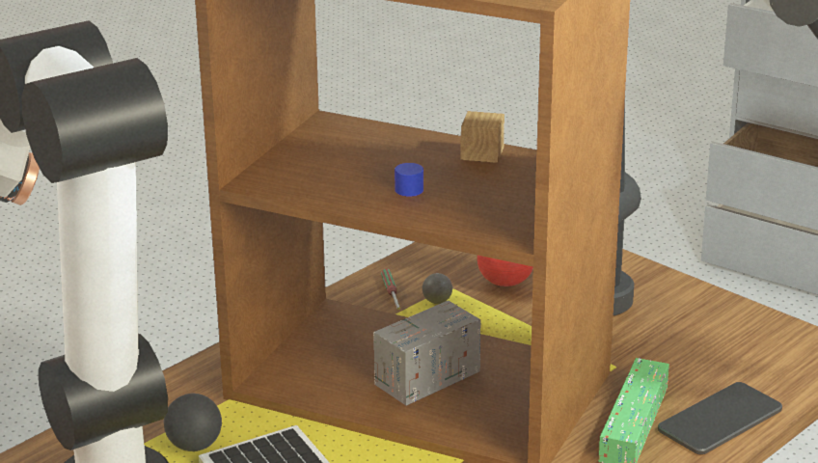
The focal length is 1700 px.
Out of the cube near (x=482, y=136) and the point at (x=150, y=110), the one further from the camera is the cube near (x=482, y=136).
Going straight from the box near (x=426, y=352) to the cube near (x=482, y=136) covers 0.3 meters.
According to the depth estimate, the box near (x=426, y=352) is 2.1 meters from the camera.
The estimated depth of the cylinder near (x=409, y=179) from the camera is 2.0 meters.
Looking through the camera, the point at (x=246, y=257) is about 2.1 meters away.
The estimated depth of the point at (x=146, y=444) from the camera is 2.1 meters.
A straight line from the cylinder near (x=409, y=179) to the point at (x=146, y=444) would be 0.5 meters long.
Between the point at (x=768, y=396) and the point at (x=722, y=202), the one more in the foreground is the point at (x=768, y=396).
